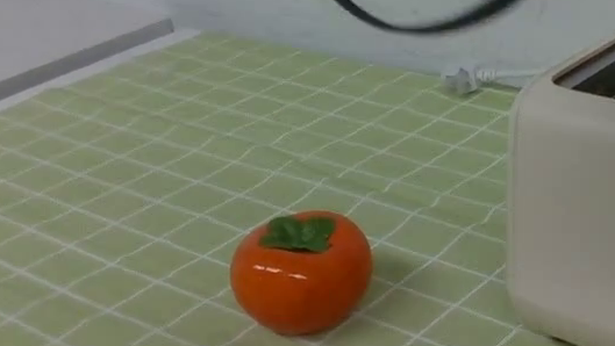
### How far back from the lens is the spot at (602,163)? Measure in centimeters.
52.2 centimeters, roughly.

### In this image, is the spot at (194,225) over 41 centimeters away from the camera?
Yes

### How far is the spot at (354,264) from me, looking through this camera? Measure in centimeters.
Roughly 65.9 centimeters from the viewpoint.

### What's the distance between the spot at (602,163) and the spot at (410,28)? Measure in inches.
About 20.8 inches, straight-line.

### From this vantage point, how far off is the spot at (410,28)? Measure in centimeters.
Approximately 102.9 centimeters.

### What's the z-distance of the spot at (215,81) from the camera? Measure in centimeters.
Its depth is about 113.5 centimeters.

